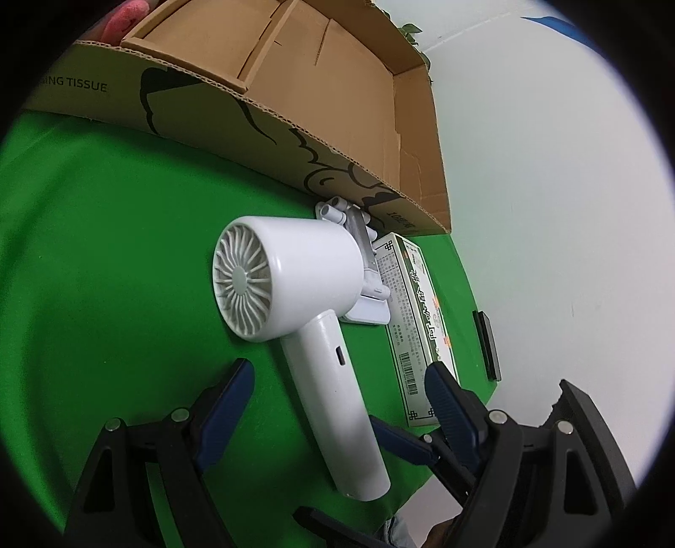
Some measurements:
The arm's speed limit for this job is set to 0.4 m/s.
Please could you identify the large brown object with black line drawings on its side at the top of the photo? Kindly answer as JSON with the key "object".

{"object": "open cardboard box"}

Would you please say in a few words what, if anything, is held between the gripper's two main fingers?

Nothing is firmly held

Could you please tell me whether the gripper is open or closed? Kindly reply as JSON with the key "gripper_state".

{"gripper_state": "open"}

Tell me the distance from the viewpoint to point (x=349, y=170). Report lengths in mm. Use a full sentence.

The estimated depth of point (x=349, y=170) from the camera is 166 millimetres.

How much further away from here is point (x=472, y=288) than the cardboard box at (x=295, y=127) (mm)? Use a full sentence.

The range offset of point (x=472, y=288) beyond the cardboard box at (x=295, y=127) is 513 millimetres.

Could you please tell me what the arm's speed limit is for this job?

The arm's speed limit for this job is 0.4 m/s.

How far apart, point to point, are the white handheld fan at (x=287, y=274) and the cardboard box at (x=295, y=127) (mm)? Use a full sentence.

The white handheld fan at (x=287, y=274) and the cardboard box at (x=295, y=127) are 87 millimetres apart.

